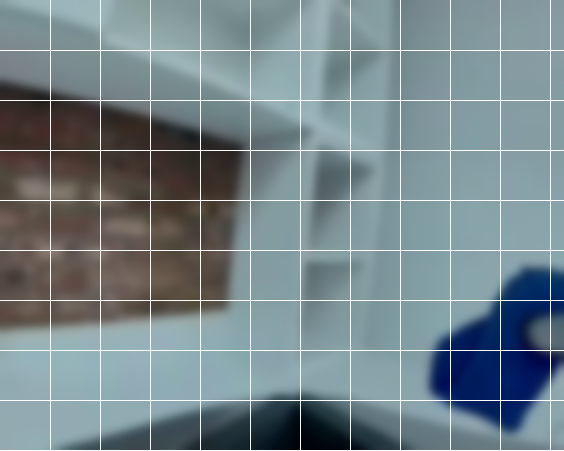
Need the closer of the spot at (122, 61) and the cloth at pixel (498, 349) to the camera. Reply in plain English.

Between the spot at (122, 61) and the cloth at pixel (498, 349), the lens is nearest to the cloth at pixel (498, 349).

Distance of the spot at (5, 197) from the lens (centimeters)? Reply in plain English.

Measured from the camera, the spot at (5, 197) is 48.5 cm away.

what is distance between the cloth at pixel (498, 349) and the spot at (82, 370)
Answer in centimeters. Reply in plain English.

Going straight from the cloth at pixel (498, 349) to the spot at (82, 370) covers 64.5 cm.

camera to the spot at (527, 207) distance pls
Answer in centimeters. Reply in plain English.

Along the camera's viewing axis, the spot at (527, 207) is 79.5 cm out.

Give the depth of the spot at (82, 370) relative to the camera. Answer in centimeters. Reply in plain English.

In this image, the depth of the spot at (82, 370) is roughly 50.6 cm.

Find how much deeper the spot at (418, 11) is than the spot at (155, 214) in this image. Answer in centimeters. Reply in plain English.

The distance from the camera to the spot at (418, 11) exceeds that to the spot at (155, 214) by 33.7 cm.

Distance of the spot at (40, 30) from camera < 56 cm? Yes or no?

yes

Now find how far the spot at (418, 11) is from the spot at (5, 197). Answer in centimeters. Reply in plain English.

Taking depth into account, the spot at (5, 197) and the spot at (418, 11) are 142.5 cm apart.

